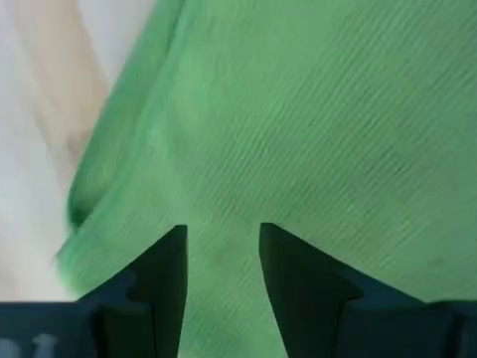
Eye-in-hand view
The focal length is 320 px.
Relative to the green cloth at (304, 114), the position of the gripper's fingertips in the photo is lower.
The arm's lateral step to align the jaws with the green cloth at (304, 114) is 3.1 centimetres to the right.
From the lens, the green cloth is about 11.8 centimetres away.
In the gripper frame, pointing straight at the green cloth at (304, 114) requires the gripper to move up.
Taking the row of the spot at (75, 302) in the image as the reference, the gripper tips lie above it.
